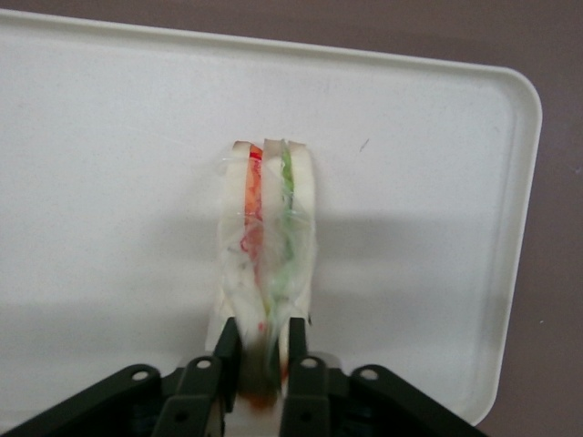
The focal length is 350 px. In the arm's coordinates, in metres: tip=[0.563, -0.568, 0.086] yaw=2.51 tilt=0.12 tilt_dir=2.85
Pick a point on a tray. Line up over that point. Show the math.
Tray: pixel (122, 116)
Going straight down, the gripper lands at: (267, 336)
Gap right in the image ≈ -0.083 m
Gap up in the image ≈ 0.112 m
Image right, in the arm's axes = (cos(yaw), sin(yaw)) = (cos(2.51), sin(2.51)) = (-0.807, 0.590)
Image up, in the arm's axes = (-sin(yaw), cos(yaw)) = (-0.590, -0.807)
Move = gap right × image right + gap up × image up = -0.083 × (-0.807, 0.590) + 0.112 × (-0.590, -0.807) = (0.001, -0.139) m
Goal = tip + move = (0.563, -0.568) + (0.001, -0.139) = (0.564, -0.707) m
Distance to move = √(0.001² + (-0.139)²) = 0.139 m
Lined up before the move (within 0.02 m)? 0.139 ≥ 0.02, so no
